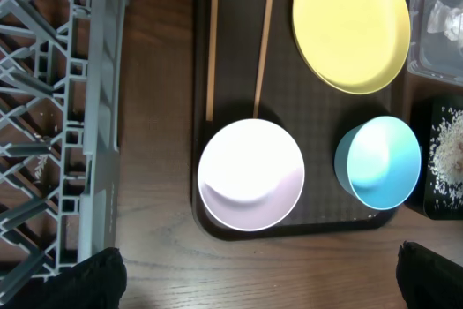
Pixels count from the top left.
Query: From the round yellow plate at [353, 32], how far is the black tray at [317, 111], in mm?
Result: 123 mm
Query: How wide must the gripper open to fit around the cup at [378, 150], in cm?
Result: 11.5 cm
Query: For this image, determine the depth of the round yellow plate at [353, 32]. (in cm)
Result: 39.2 cm
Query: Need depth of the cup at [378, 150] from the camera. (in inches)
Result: 15.9 in
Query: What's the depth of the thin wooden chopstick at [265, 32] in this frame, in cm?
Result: 34.9 cm
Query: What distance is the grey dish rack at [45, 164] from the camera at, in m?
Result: 0.282 m
